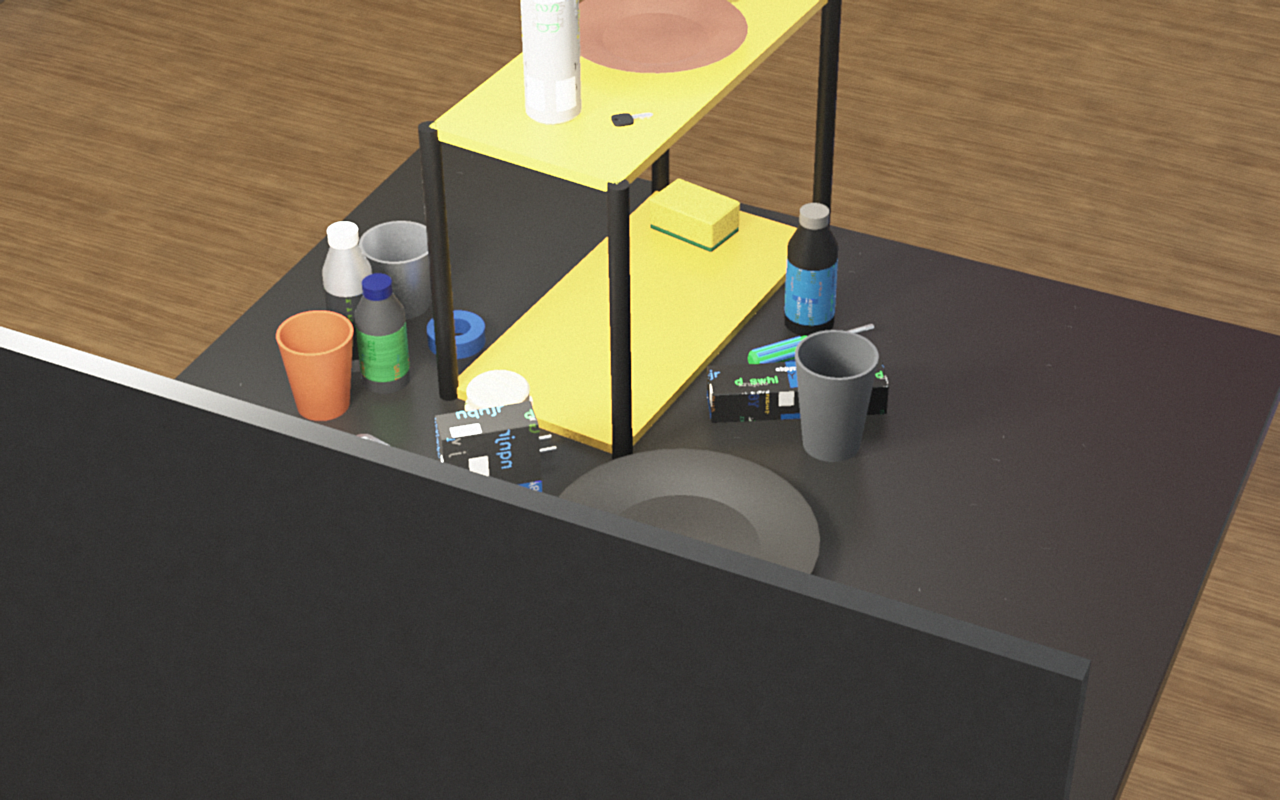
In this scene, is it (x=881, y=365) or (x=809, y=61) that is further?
(x=809, y=61)

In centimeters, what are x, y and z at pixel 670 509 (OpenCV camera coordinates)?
(2.9, 10.5, 211.9)

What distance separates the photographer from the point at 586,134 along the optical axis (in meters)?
2.063

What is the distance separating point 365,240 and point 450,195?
234 millimetres

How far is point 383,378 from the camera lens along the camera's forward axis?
2.262m

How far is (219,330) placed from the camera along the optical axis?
368.2cm

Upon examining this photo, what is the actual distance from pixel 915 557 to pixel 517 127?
0.549m

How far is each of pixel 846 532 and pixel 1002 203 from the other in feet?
6.524

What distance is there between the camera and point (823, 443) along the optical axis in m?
2.165

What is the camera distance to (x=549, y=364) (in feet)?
7.520

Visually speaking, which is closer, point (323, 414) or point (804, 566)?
point (804, 566)

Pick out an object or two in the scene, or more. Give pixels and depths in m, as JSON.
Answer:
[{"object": "key", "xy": [628, 118], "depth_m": 2.079}, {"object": "plate", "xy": [659, 34], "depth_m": 2.208}]

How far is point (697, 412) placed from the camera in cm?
224.4

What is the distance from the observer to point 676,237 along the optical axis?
247.3 cm

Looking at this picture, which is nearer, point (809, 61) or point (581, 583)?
point (581, 583)

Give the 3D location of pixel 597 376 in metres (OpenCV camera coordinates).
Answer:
(-0.044, -0.024, 2.275)

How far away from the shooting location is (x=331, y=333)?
88.25 inches

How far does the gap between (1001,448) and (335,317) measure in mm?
680
